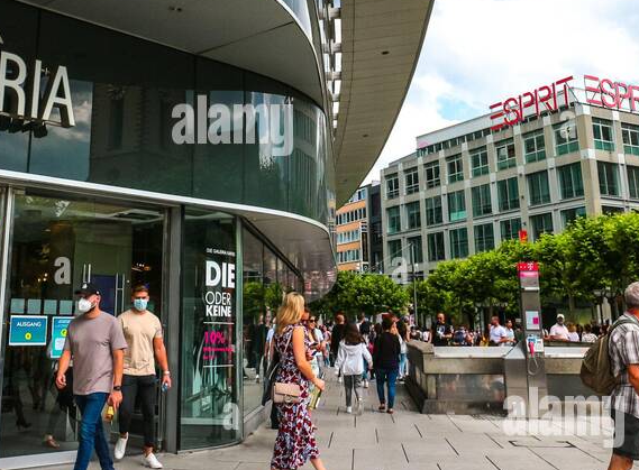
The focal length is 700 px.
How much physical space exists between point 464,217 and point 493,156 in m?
7.76

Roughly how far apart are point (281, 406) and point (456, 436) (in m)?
5.76

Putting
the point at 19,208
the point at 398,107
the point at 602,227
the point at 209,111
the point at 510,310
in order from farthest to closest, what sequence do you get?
the point at 510,310 > the point at 602,227 > the point at 398,107 > the point at 209,111 > the point at 19,208

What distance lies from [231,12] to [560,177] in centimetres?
6765

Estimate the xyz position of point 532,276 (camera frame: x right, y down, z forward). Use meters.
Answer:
(6.40, 1.20, 22.54)

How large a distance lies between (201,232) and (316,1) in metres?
5.42

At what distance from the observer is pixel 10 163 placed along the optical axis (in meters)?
7.85

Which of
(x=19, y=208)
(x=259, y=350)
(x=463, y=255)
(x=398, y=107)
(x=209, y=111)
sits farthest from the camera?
(x=463, y=255)

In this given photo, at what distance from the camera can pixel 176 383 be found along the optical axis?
31.5 feet

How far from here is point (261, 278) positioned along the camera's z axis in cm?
1819

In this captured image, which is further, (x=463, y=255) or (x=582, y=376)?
(x=463, y=255)

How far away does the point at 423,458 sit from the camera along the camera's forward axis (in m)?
9.77

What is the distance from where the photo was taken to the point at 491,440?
1146cm

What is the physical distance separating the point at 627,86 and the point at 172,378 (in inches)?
3021

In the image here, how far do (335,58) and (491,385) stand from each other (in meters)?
11.8

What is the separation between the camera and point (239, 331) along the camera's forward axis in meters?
10.7

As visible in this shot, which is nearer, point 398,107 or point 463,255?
point 398,107

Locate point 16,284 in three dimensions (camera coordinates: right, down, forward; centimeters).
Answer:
(-367, 60, 812)

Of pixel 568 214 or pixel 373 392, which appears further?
pixel 568 214

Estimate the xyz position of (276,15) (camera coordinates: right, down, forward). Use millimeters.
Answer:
(-598, -3015, 9331)

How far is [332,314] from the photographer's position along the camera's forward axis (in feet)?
267

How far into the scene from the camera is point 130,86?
9.29 metres

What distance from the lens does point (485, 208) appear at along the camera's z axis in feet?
262
